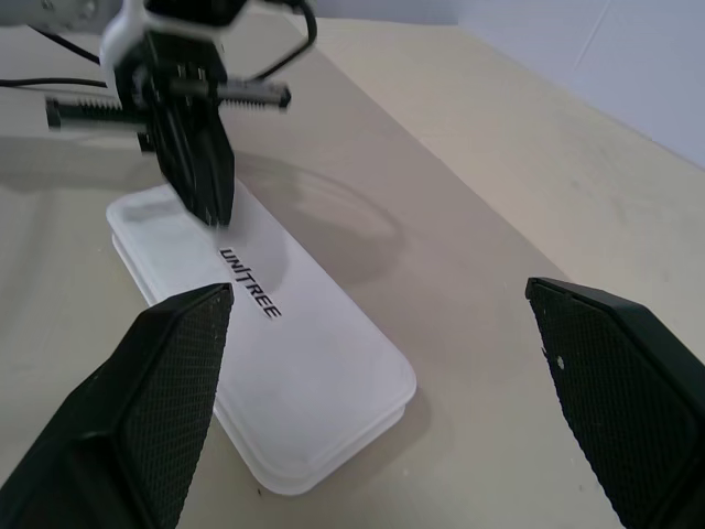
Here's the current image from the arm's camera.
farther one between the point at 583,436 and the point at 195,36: point at 195,36
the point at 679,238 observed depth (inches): 16.7
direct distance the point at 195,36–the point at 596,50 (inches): 24.8
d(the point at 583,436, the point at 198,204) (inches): 7.6
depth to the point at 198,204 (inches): 8.6
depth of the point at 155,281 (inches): 9.2
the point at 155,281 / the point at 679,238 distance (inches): 18.7
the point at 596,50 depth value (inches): 24.4
